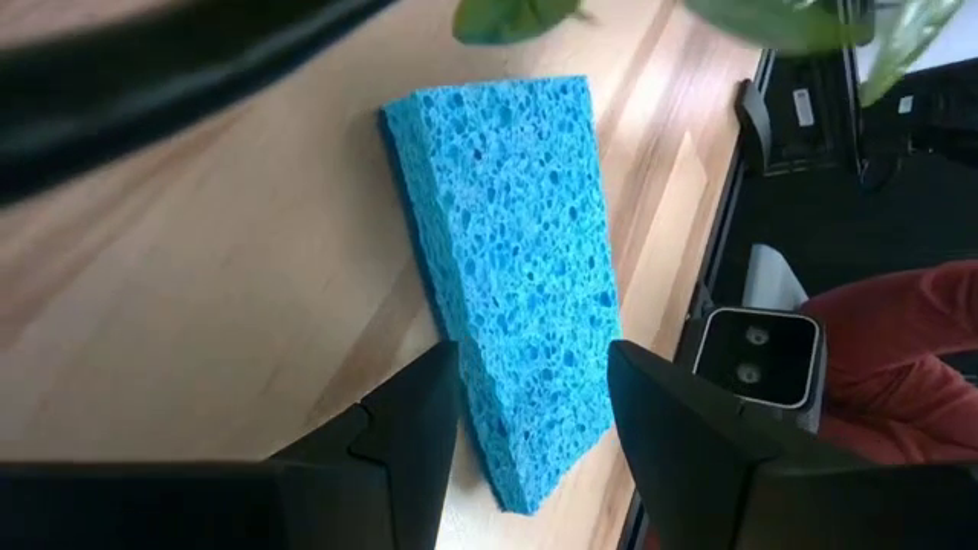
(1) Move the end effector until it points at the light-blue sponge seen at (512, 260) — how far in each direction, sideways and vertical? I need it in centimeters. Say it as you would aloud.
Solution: Left: one centimetre, then up: two centimetres
